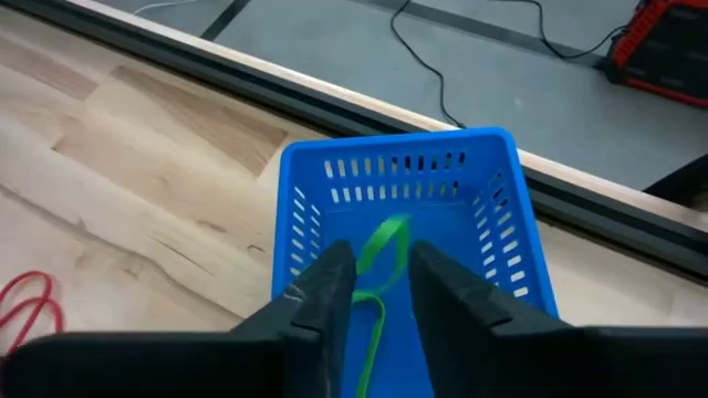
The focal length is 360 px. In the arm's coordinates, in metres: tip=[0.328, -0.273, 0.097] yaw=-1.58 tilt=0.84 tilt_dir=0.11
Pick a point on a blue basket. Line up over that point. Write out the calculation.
Blue basket: pixel (444, 177)
Spot straight below the gripper: (395, 311)
Offset right in the image ≈ 0.030 m
Offset up in the image ≈ 0.065 m
Image right, in the arm's axes = (cos(yaw), sin(yaw)) = (cos(-1.58), sin(-1.58)) = (-0.009, -1.000)
Image up, in the arm's axes = (-sin(yaw), cos(yaw)) = (1.000, -0.009)
Move = offset right × image right + offset up × image up = 0.030 × (-0.009, -1.000) + 0.065 × (1.000, -0.009) = (0.065, -0.031) m
Target = tip + move = (0.328, -0.273) + (0.065, -0.031) = (0.393, -0.304) m
Distance to move = √(0.065² + (-0.031)²) = 0.072 m
Already lined up (within 0.02 m)? 0.072 ≥ 0.02, so no
